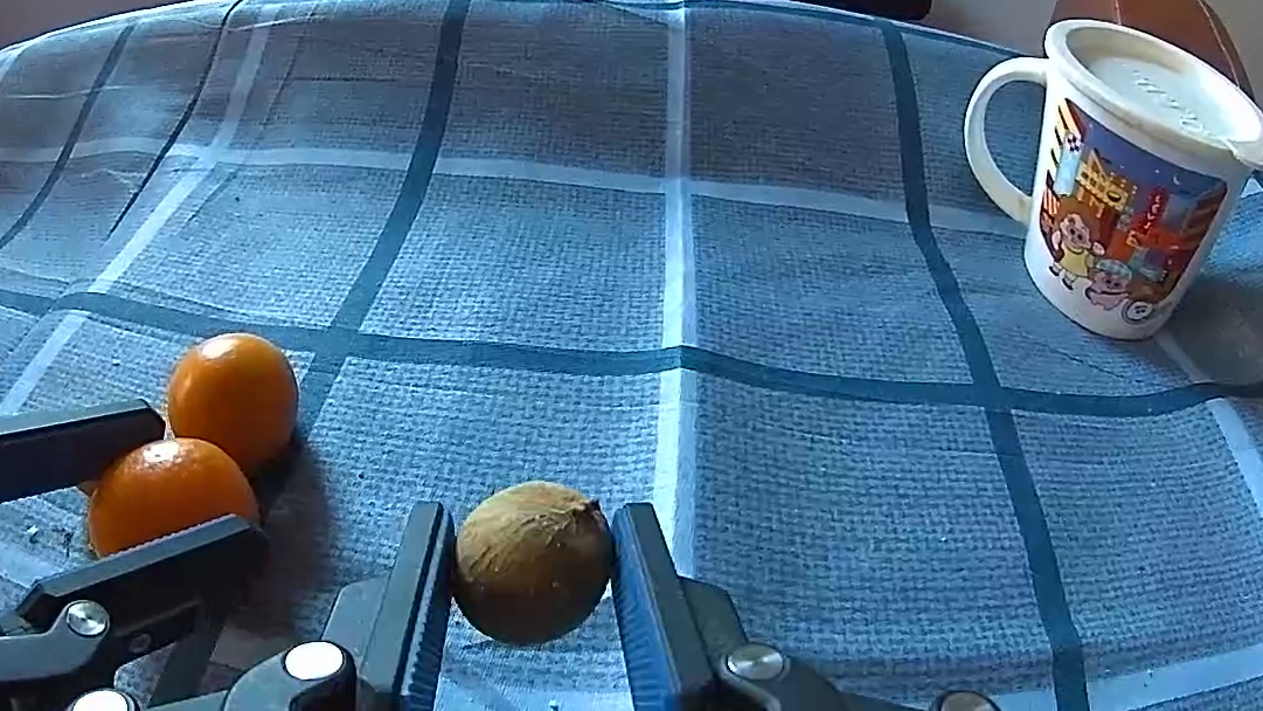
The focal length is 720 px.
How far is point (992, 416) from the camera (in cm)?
18.3
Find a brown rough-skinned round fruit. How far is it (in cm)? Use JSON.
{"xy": [533, 563], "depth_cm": 10.6}
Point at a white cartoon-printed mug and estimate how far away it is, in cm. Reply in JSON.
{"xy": [1121, 200], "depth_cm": 17.4}
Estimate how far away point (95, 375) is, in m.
0.20
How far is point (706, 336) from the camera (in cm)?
20.9
